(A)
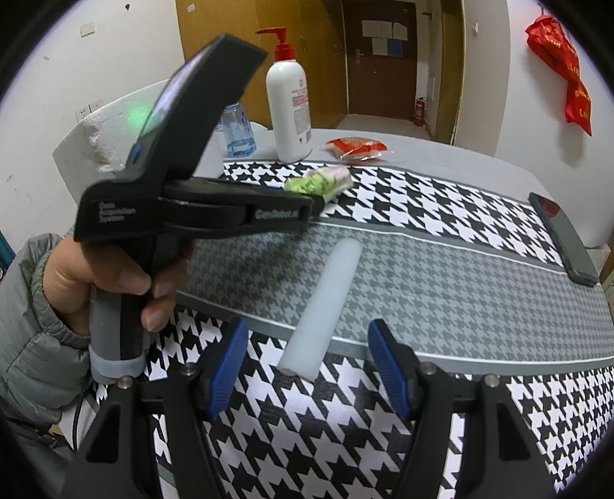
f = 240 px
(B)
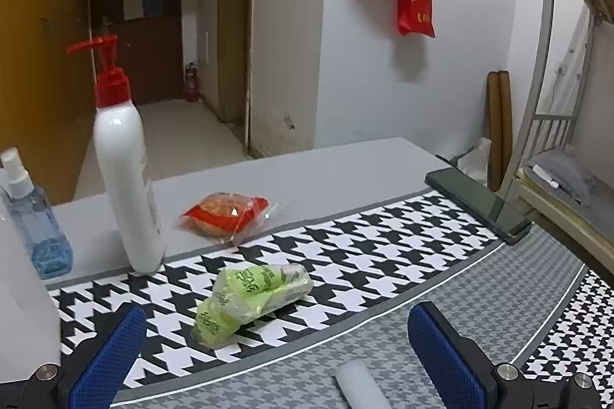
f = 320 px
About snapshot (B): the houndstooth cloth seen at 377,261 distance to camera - 29.2 centimeters.
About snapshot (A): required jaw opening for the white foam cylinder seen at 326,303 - 2.2 centimeters.
